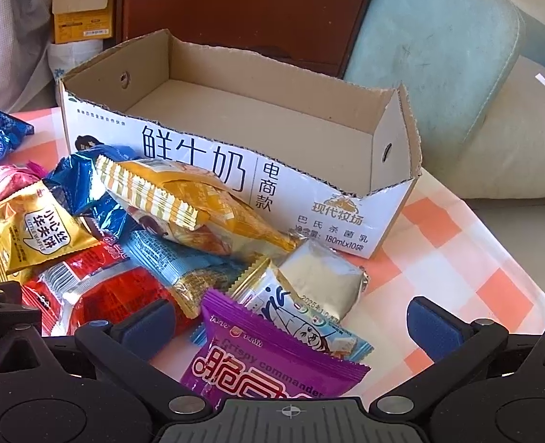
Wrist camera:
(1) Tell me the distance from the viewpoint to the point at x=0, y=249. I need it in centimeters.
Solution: 20.1 cm
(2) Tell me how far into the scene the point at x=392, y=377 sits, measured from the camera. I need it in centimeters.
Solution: 21.8 cm
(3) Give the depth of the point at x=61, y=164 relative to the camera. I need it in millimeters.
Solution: 200 mm
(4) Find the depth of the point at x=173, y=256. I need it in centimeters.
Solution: 19.7 cm
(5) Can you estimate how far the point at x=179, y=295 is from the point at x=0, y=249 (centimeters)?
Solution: 14.9 cm
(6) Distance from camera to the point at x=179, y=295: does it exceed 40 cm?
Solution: nope
